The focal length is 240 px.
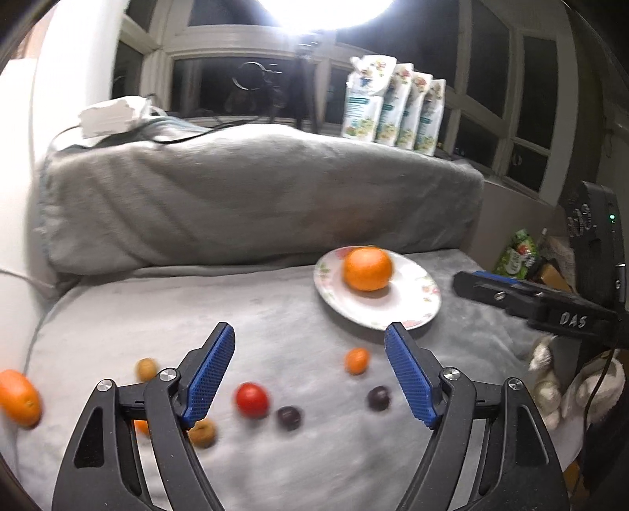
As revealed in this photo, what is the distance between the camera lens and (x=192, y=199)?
0.269 m

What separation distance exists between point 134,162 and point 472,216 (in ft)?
2.103

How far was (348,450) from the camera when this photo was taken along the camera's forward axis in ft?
0.521

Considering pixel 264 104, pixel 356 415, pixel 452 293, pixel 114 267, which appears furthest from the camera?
pixel 264 104

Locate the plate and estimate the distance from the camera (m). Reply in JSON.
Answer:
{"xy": [417, 303], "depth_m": 0.316}

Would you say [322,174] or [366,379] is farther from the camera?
[322,174]

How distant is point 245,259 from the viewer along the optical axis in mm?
350

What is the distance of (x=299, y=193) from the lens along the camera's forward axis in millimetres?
307

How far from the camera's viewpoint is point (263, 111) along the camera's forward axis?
90.9 cm

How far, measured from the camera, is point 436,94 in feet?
1.489

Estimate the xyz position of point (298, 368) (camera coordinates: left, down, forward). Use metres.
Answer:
(0.012, 0.110, 0.232)

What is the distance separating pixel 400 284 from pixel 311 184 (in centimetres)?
20.1

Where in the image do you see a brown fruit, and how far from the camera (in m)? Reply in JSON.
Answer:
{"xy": [146, 368], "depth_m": 0.178}

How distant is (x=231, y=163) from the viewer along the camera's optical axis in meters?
0.260

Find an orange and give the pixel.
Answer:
(18,398)

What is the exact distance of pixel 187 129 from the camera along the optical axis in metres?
0.250

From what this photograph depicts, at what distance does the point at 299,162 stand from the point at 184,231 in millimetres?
174

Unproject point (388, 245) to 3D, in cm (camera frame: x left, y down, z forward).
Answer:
(-14.5, -2.8, 42.8)

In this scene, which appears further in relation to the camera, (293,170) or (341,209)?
(341,209)

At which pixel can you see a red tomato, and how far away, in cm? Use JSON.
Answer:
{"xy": [252, 400], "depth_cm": 17.4}

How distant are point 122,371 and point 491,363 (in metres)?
0.447
